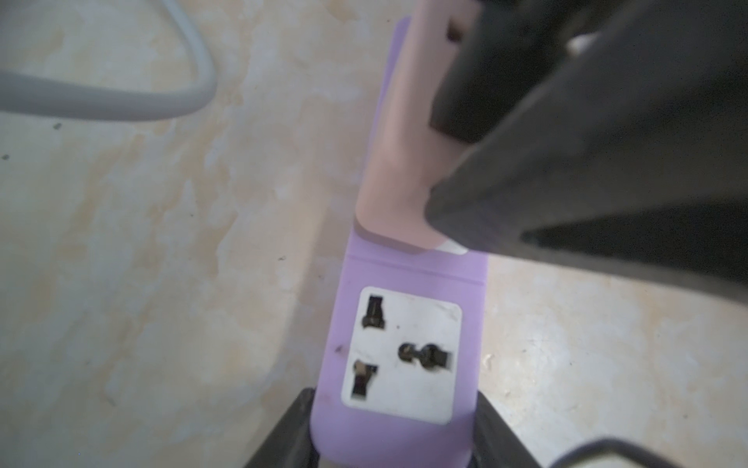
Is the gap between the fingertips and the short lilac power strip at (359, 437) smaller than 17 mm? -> no
